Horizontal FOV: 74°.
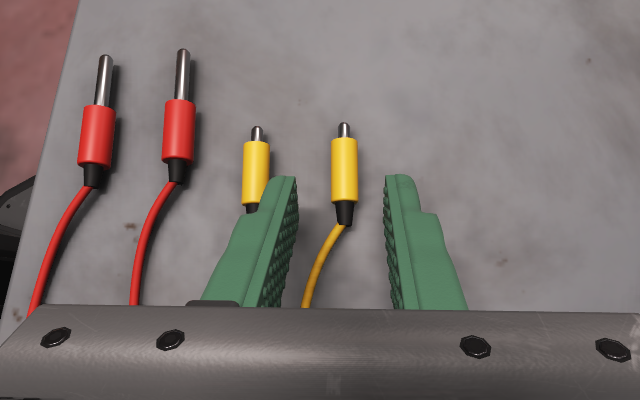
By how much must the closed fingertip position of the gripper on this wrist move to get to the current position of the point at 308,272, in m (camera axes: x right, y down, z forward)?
(-0.013, 0.032, 0.021)

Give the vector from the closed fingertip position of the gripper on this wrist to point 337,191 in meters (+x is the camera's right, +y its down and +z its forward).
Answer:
(-0.001, -0.003, 0.016)

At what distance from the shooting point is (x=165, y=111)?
19.6 cm

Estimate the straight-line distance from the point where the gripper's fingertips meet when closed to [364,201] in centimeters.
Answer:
2.9

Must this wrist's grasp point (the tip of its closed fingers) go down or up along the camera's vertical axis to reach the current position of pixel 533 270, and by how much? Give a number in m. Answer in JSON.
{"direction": "down", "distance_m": 0.030}

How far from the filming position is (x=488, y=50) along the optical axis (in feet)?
0.661

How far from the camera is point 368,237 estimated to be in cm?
18.6

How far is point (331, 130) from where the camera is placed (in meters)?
0.199

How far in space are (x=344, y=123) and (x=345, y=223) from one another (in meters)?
0.046

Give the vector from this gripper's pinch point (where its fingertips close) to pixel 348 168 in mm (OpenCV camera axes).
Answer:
(4, -13, 18)

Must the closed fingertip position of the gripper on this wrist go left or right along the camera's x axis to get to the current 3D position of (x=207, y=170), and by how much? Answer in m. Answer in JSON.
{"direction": "left", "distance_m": 0.061}

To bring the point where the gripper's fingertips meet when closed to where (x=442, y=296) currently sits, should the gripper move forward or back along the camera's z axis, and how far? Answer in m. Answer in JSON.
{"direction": "back", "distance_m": 0.067}

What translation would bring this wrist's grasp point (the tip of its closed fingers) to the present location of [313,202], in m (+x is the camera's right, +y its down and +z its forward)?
(-0.011, 0.002, 0.028)

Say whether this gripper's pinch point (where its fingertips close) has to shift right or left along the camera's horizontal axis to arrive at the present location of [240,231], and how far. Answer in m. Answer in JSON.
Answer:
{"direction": "left", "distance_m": 0.032}

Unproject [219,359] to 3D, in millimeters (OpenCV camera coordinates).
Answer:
(-16, 26, 68)

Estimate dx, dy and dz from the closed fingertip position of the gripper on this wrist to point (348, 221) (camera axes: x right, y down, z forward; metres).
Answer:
(0.004, 0.010, 0.016)

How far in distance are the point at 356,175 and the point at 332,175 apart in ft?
0.034

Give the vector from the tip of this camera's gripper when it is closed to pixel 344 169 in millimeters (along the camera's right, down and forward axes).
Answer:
(3, -12, 18)

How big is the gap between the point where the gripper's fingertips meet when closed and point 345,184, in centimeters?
1.7
